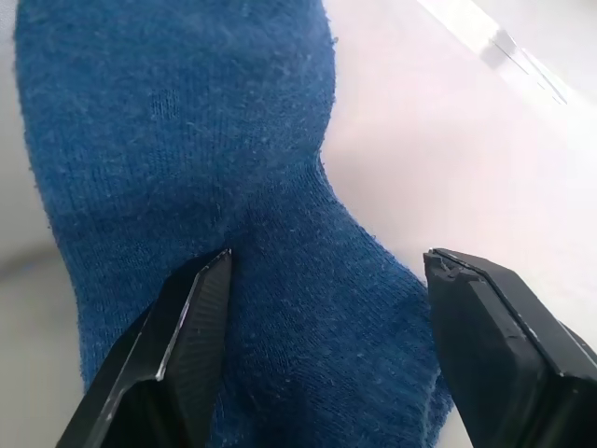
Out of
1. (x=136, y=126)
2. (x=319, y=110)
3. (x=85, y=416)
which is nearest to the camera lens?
(x=85, y=416)

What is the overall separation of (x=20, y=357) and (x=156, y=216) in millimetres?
42

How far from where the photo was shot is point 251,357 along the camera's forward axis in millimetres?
90

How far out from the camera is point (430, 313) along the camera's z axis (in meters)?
0.090

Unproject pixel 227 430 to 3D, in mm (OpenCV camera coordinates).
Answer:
(-15, 47, 83)

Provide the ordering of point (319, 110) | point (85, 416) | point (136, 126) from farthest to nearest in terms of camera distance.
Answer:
point (319, 110) > point (136, 126) > point (85, 416)

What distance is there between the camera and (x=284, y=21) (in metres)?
0.081

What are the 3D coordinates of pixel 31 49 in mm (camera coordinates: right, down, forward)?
(-51, -34, 70)

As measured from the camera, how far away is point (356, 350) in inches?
3.70

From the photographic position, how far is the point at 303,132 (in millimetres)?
99

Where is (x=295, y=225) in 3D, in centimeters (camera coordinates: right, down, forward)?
(0.0, 0.0, 10.0)

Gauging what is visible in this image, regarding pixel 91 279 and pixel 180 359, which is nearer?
pixel 180 359

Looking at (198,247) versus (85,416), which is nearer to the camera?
(85,416)

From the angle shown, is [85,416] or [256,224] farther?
[256,224]

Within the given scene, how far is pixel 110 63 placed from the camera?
0.072m

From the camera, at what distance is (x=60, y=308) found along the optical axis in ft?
0.269

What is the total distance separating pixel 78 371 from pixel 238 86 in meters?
0.072

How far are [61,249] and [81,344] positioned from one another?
2.2 cm

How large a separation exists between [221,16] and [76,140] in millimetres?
39

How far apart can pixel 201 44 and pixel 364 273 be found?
2.70 inches

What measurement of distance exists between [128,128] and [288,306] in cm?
5.7

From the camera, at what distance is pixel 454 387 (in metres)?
0.077

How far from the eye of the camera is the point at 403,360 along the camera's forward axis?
0.094 metres
